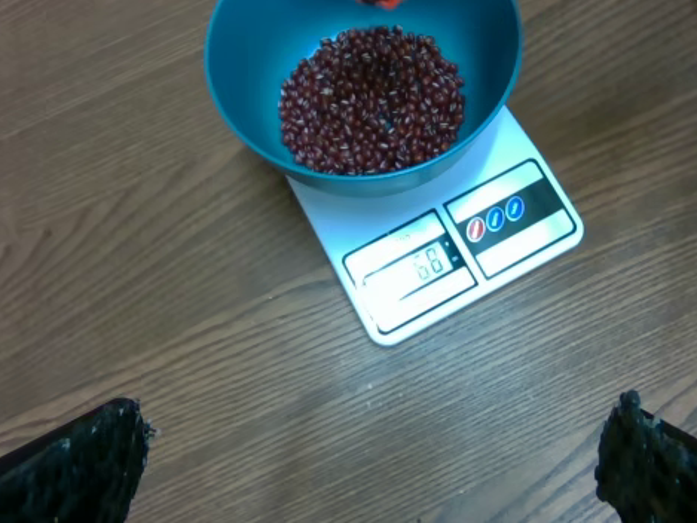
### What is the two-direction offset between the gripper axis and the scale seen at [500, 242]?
7.5 cm right / 5.3 cm down.

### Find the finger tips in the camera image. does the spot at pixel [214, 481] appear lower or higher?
Lower.

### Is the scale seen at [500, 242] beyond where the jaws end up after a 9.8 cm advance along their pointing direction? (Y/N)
Y.

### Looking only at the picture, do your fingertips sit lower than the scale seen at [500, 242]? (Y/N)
Y.

